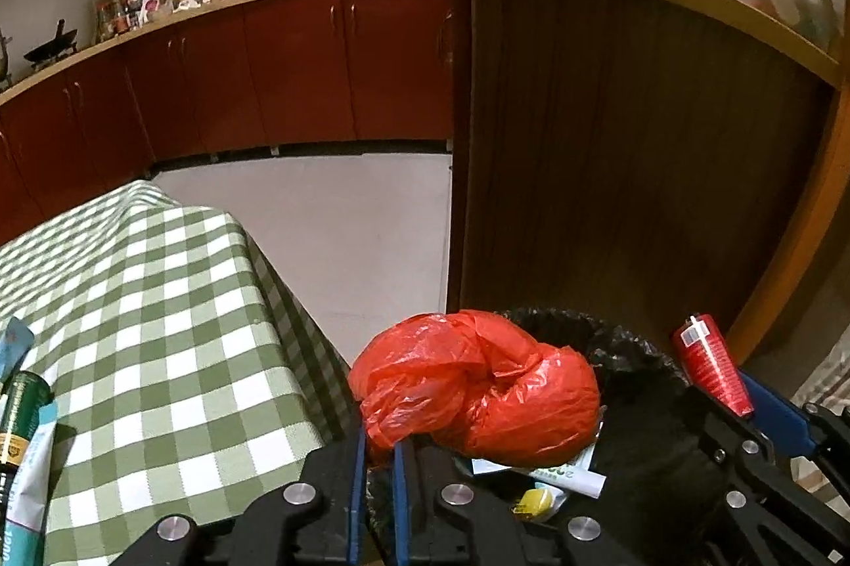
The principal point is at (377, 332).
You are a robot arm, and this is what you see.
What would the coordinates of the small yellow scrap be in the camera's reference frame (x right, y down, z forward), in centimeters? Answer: [9.8, 11.7, 23.0]
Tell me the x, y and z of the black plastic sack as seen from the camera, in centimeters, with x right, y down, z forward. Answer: [18.6, 7.1, 24.1]
